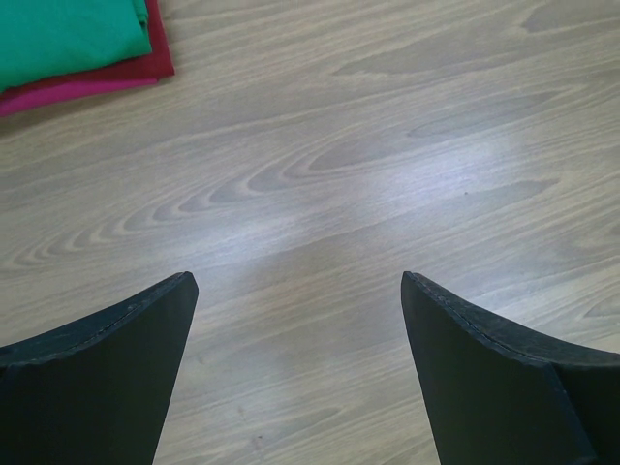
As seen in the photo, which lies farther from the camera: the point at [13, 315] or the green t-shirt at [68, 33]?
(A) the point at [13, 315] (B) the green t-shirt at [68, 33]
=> A
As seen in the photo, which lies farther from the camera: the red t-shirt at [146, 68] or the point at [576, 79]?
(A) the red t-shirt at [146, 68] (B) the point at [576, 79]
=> B
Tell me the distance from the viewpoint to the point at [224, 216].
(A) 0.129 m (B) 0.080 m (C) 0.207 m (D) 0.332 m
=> D
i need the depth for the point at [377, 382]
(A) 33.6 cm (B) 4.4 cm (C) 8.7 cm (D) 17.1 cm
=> A
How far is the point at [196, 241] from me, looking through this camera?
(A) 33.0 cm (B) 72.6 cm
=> A
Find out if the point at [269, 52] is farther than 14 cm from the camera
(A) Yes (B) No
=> A
